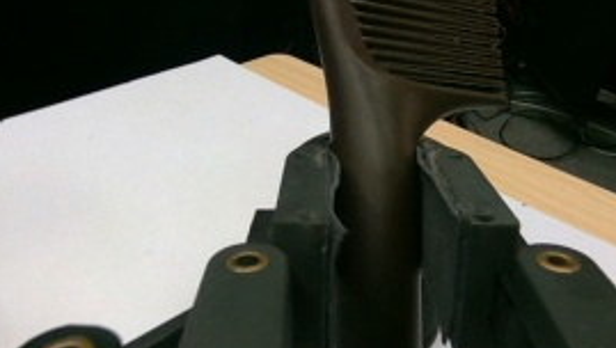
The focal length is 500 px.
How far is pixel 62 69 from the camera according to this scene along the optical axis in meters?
1.19

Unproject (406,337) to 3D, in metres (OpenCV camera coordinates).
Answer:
(0.019, 0.031, 0.093)

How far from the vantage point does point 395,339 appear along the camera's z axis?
93mm

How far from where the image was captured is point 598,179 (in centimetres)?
147.4

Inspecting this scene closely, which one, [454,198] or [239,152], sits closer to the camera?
[454,198]

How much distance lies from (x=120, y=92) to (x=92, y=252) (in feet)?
0.78

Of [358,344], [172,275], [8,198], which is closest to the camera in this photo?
[358,344]

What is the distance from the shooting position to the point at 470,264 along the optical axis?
7.3 cm

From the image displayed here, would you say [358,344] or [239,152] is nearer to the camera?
[358,344]

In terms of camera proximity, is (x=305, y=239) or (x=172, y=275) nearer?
(x=305, y=239)

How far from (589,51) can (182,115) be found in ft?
4.72

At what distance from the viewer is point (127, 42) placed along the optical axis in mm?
1295

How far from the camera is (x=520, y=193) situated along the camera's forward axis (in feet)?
1.33

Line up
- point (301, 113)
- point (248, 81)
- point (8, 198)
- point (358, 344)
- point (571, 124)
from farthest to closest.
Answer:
point (571, 124) → point (248, 81) → point (301, 113) → point (8, 198) → point (358, 344)

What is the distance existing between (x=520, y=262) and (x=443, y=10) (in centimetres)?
7.0

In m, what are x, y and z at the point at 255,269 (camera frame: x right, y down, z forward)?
(-0.007, 0.013, 0.069)

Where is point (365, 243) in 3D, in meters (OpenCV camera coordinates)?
(0.011, 0.013, 0.094)

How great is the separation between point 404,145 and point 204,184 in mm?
319

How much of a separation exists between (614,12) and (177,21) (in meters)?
1.23

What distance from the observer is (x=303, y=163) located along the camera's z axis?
0.10 meters

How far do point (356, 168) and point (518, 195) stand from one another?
0.35 metres

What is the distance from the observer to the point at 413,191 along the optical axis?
0.10 m

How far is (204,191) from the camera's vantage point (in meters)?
0.39
